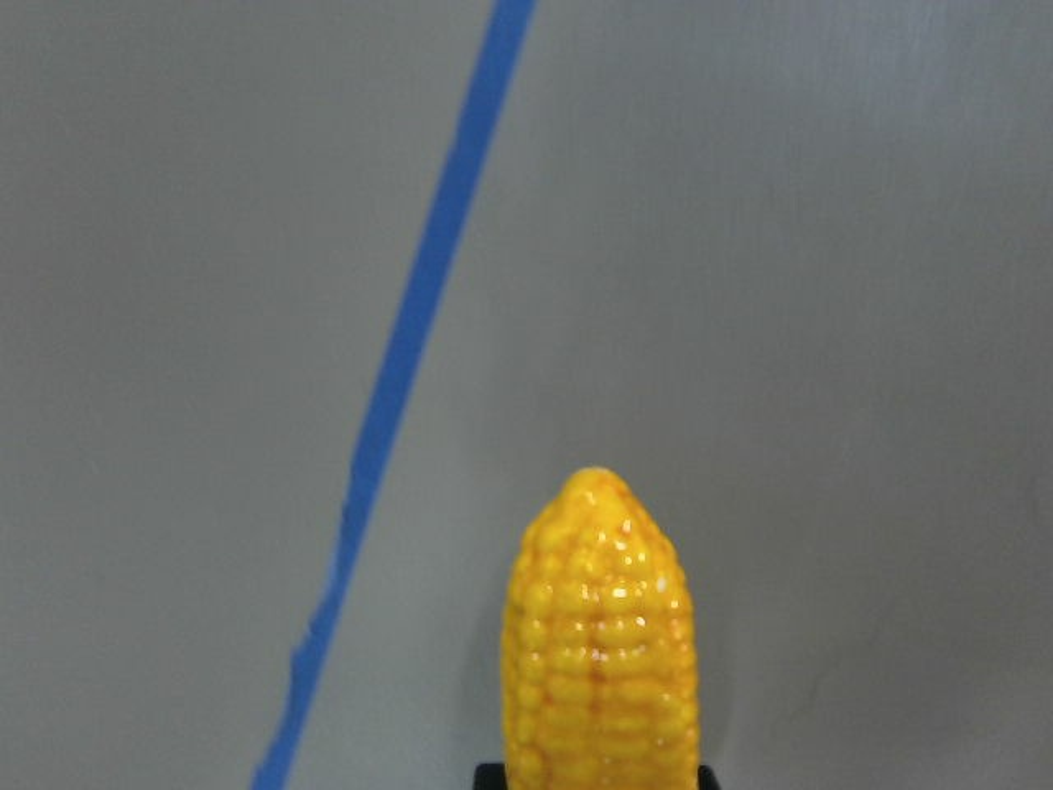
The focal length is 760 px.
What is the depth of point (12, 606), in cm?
26.0
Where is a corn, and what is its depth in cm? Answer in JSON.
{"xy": [598, 634], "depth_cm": 14.0}
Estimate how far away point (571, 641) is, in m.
0.141
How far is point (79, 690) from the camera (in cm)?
25.9
